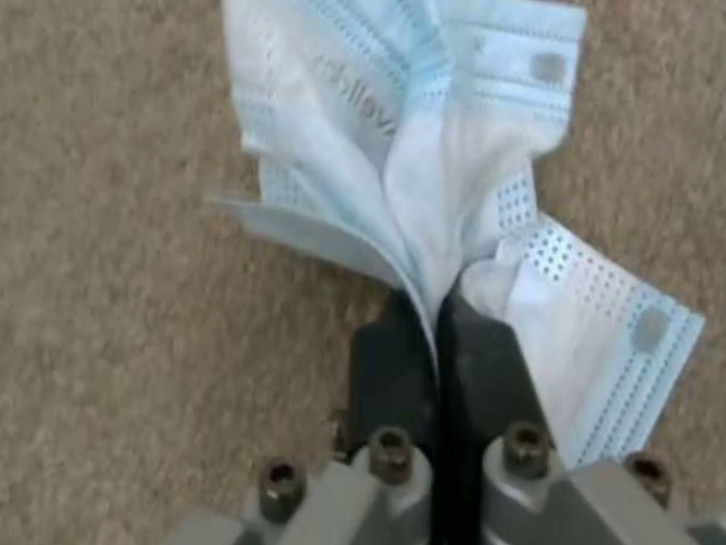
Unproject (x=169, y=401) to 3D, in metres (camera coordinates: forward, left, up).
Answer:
(0.126, 0.045, -0.022)

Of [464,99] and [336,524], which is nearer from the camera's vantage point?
[336,524]

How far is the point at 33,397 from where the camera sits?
0.423 feet

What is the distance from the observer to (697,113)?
0.123 metres

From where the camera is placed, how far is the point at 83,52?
0.136 metres

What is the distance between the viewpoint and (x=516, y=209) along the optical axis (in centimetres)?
12.5

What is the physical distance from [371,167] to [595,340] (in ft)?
0.194

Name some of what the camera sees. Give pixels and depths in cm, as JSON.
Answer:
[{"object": "mask", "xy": [394, 135], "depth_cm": 12.9}]

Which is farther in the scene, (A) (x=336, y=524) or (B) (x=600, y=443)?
(B) (x=600, y=443)

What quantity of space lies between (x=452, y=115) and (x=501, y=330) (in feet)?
0.127

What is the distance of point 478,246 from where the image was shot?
4.92 inches

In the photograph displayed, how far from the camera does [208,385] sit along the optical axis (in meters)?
0.126

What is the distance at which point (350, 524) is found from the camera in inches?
2.86

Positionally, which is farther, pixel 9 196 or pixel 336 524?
pixel 9 196

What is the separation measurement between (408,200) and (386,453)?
0.158 feet

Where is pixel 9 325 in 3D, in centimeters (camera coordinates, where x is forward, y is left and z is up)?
(13.1, 8.4, -1.0)

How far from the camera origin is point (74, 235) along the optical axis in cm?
13.2

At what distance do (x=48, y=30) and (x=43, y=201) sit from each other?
0.104 ft
